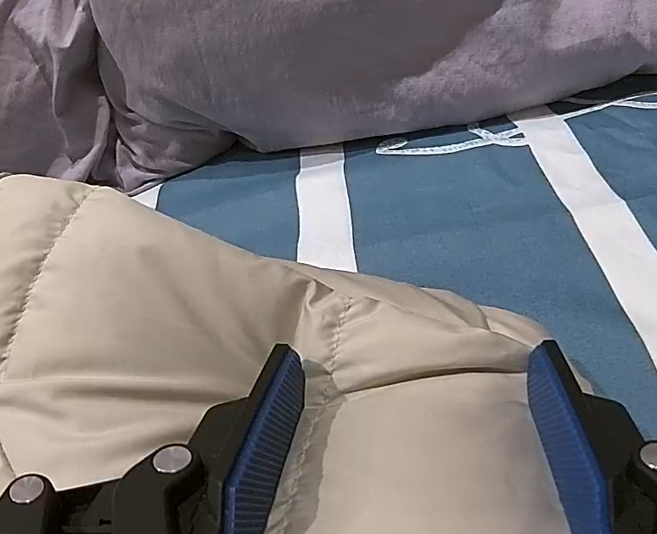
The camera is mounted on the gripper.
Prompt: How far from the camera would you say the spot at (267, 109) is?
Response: 297mm

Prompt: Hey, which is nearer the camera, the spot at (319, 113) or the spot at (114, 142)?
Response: the spot at (319, 113)

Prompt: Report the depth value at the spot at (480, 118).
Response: 290mm

